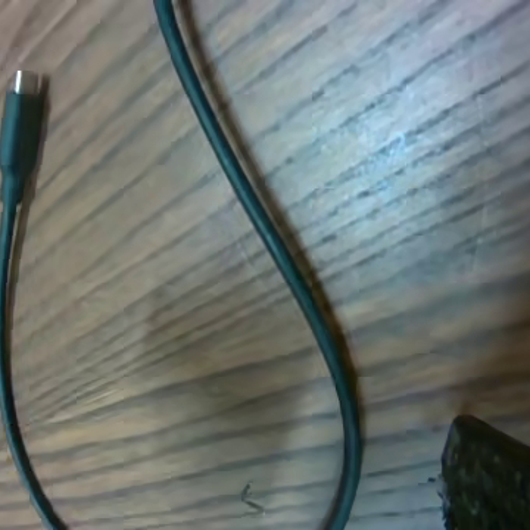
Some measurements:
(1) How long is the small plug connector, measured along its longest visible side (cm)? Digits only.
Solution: 4.2
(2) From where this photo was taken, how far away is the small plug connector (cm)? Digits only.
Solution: 14.4
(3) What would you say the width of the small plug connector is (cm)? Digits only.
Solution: 1.1
